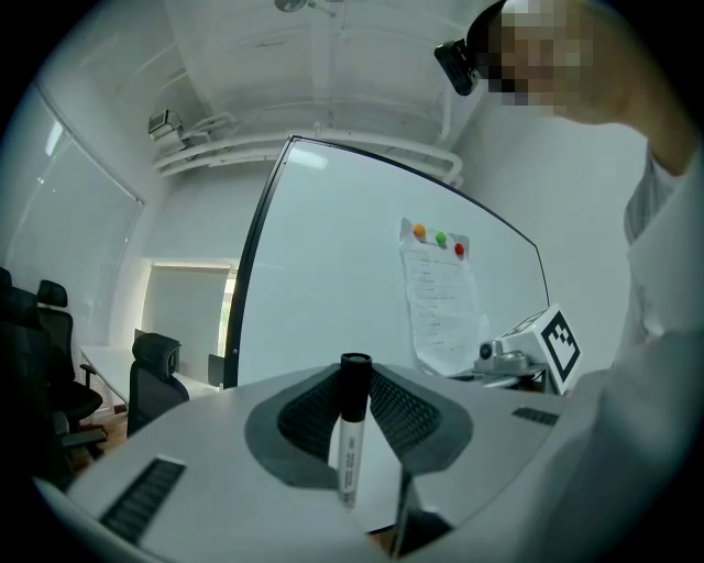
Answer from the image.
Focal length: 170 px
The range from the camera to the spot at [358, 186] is 31 centimetres.
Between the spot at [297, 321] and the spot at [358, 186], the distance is 28 centimetres.
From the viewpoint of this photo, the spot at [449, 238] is 35 centimetres away.
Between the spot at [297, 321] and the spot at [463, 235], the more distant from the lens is the spot at [463, 235].
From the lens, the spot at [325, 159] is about 31 centimetres away.
